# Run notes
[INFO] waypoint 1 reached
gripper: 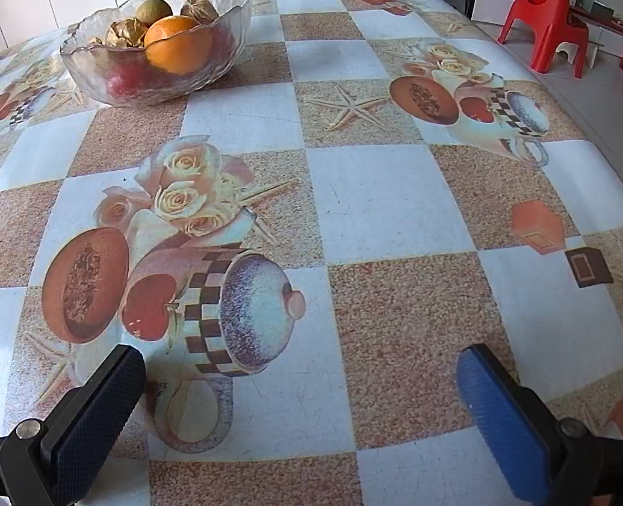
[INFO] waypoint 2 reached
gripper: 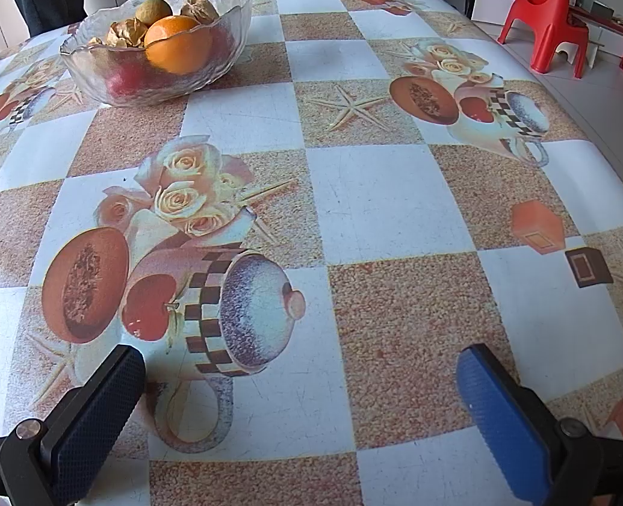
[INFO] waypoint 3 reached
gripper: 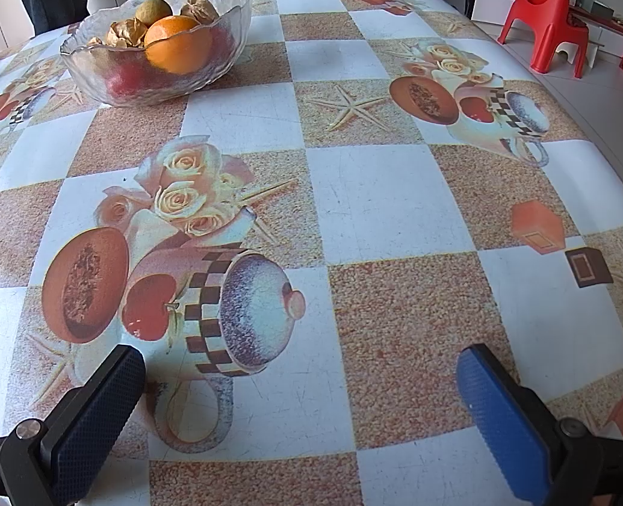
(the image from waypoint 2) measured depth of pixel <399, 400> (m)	0.107
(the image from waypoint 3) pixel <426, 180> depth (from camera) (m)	0.160
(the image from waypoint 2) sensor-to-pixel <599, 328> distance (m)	0.117
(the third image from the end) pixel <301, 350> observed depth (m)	0.117
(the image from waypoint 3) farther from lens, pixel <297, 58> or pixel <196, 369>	pixel <297, 58>
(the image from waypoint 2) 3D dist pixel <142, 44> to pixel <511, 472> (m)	0.237
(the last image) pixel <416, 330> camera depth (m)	0.121
